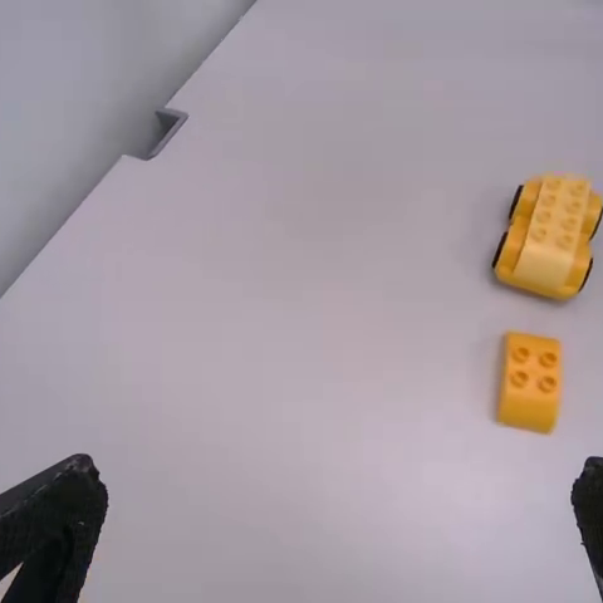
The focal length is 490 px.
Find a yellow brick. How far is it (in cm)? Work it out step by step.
Pixel: (530, 377)
Edge pixels: (526, 428), (536, 336)
Size in pixels = √((536 − 526)² + (428 − 336)²) = 93 px
True size ≈ 5.7 cm
Depth = focal length × true size / size in pixels = 490 × 5.7 / 93 = 30.0 cm
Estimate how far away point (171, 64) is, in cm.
49.1
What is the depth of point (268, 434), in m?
0.306
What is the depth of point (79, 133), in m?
0.417
